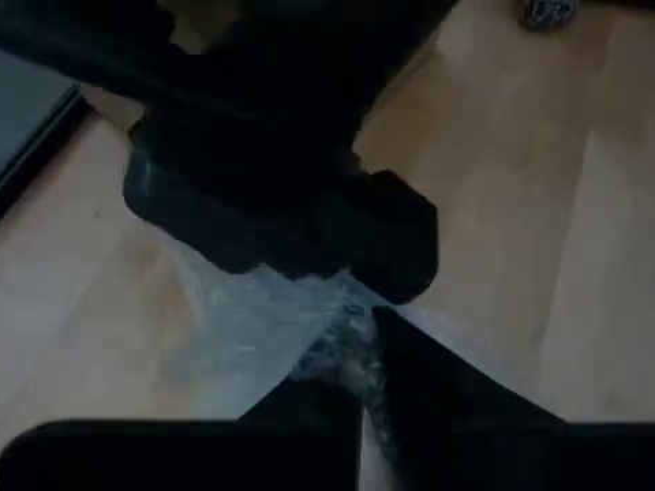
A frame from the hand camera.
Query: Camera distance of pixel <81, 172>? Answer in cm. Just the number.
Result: 42.8
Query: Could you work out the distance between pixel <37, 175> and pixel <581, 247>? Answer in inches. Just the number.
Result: 19.5
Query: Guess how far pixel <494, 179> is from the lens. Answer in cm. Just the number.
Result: 37.6
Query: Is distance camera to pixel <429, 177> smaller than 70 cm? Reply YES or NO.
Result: YES
